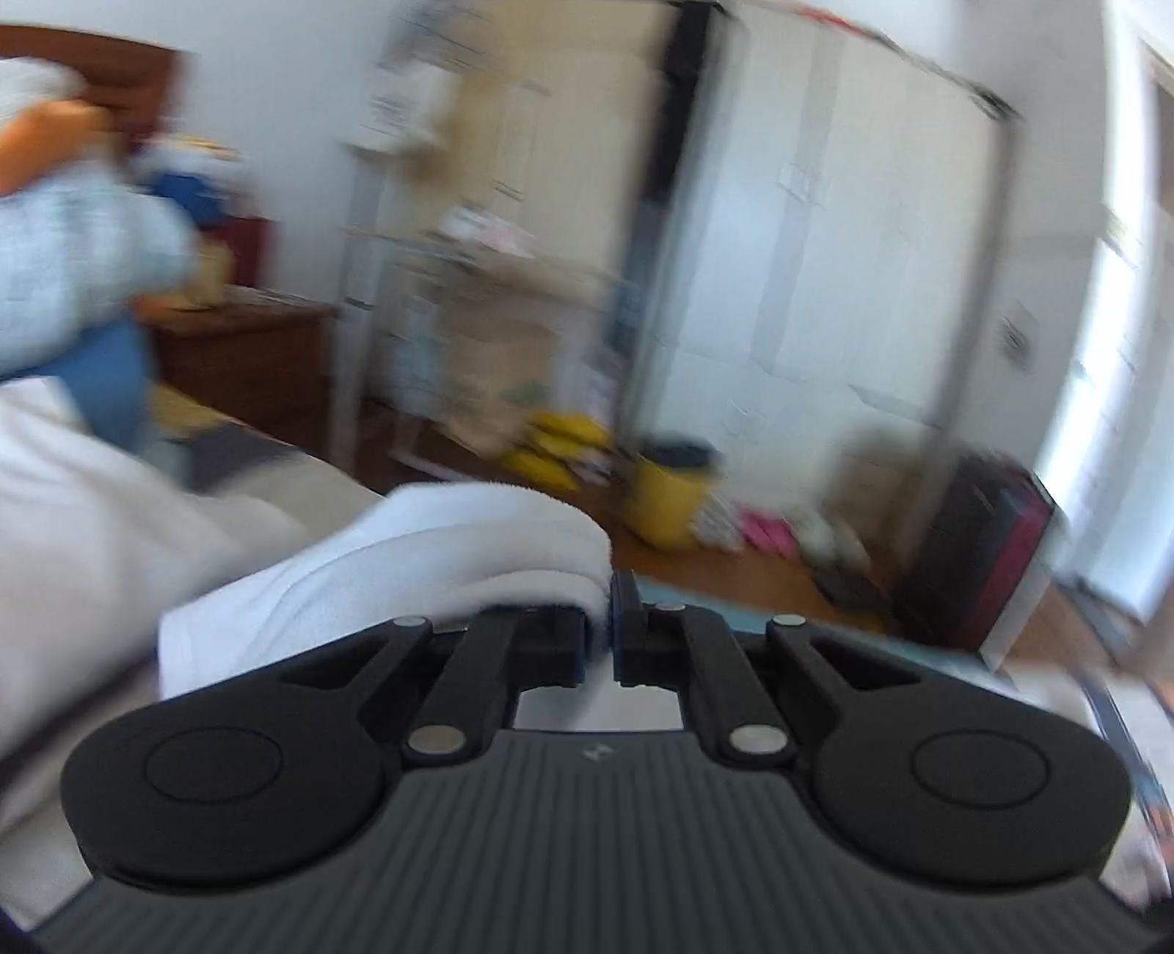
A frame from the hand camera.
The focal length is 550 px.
Prompt: Which is further into the scene, the white garment at (152, 538) or the yellow bin?
[1] the white garment
[2] the yellow bin
Response: 2

Prompt: Quick check: width of the yellow bin?
[1] 205 mm
[2] 144 mm
[3] 291 mm
Response: 1

